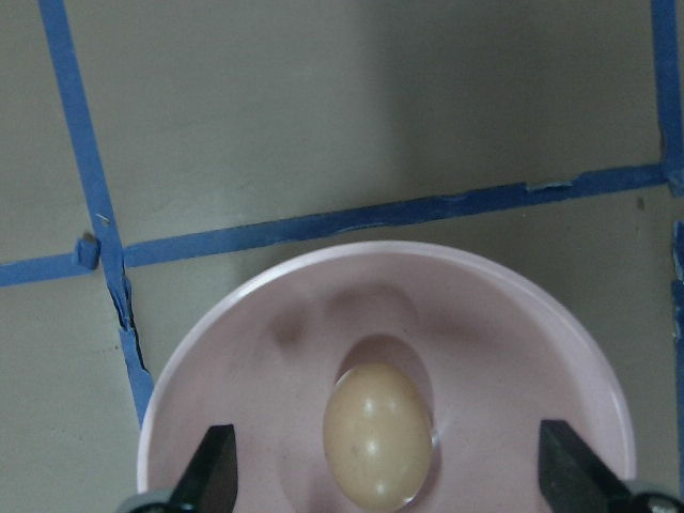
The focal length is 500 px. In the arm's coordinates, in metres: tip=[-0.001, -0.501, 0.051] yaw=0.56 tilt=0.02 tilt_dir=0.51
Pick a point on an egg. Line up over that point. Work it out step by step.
Egg: at (376, 432)
Where the gripper would land: (378, 408)
Error right in the image ≈ 0.000 m
Error up in the image ≈ -0.008 m
Image right, in the arm's axes = (cos(yaw), sin(yaw)) = (cos(0.56), sin(0.56)) = (0.847, 0.531)
Image up, in the arm's axes = (-sin(yaw), cos(yaw)) = (-0.531, 0.847)
Move = error right · image right + error up · image up = 0.000 · (0.847, 0.531) + (-0.008) · (-0.531, 0.847) = (0.004, -0.007) m
Goal = tip + move = (-0.001, -0.501) + (0.004, -0.007) = (0.003, -0.508) m
Length of the move = √(0.004² + (-0.007)²) = 0.008 m
Lined up before the move (within 0.02 m)? 0.008 < 0.02, so yes
